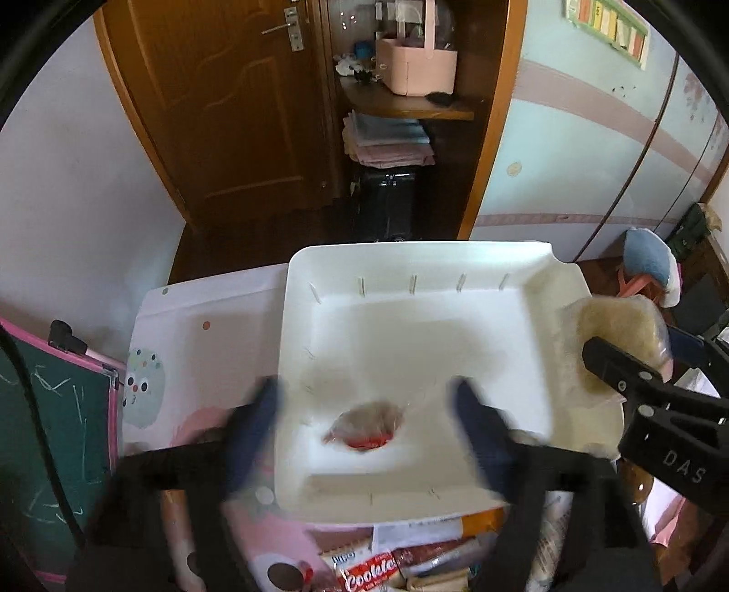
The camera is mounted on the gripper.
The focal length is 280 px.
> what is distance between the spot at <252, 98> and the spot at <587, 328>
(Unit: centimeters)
About 124.2 centimeters, straight-line.
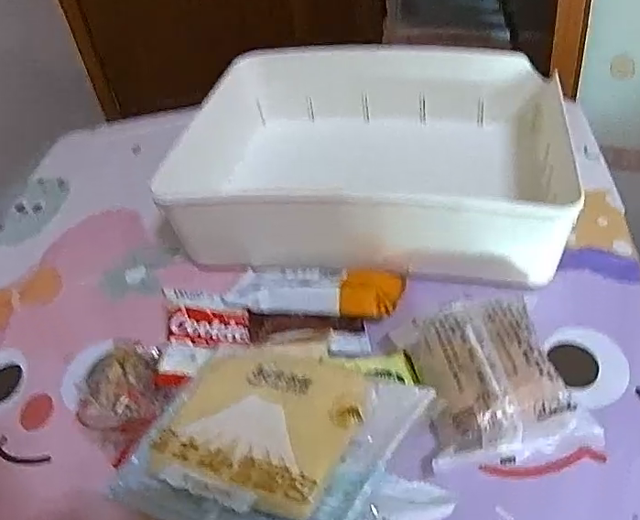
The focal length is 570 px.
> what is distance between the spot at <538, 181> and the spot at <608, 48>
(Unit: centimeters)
About 61.2 centimeters, straight-line.
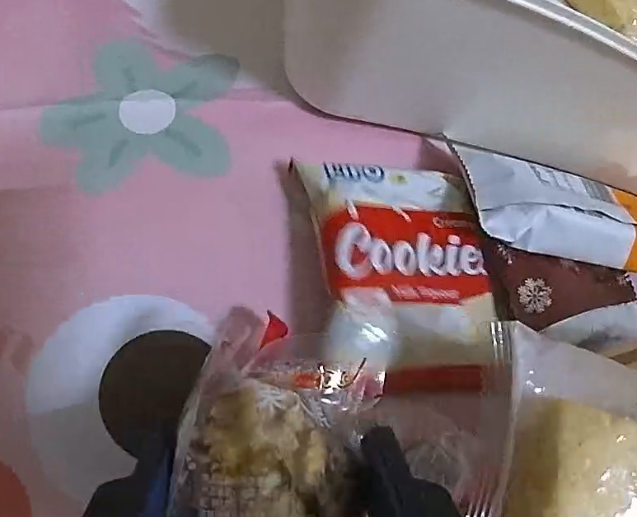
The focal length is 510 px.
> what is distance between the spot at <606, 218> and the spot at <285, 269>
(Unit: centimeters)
About 13.3 centimeters, straight-line.
